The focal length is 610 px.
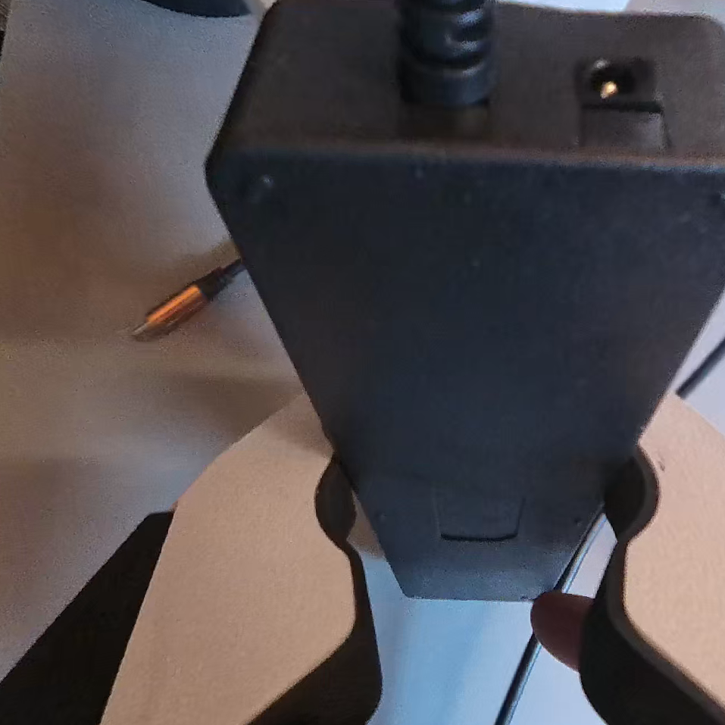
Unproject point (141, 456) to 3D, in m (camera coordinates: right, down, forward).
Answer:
(-0.076, 0.036, 0.238)

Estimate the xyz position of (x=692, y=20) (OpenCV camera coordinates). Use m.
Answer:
(0.030, -0.031, 0.054)

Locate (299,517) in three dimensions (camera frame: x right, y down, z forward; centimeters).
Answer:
(-0.8, 2.3, 9.1)

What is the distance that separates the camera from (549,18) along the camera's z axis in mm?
57

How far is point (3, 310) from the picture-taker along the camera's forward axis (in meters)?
0.265

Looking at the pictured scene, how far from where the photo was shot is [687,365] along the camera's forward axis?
0.715ft

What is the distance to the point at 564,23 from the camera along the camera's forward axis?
5.6 centimetres

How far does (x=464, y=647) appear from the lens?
198mm

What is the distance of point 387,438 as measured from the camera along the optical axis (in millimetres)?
91

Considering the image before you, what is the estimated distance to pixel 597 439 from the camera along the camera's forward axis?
82 mm

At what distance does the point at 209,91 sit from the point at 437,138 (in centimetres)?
26.1

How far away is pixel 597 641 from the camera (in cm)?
7.1

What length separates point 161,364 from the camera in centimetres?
24.9
